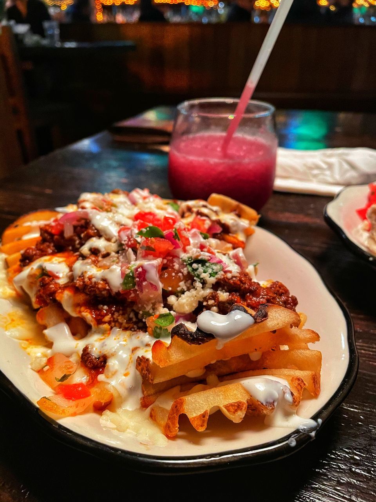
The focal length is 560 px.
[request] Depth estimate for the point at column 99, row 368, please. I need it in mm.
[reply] 250 mm.
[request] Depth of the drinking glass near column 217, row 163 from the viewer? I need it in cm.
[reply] 39.8 cm.
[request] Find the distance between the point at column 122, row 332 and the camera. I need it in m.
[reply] 0.260 m.
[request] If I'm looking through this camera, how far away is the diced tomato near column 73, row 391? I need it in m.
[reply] 0.240 m.
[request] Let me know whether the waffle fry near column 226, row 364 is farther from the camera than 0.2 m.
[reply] Yep.
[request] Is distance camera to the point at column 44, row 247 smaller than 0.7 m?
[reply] Yep.
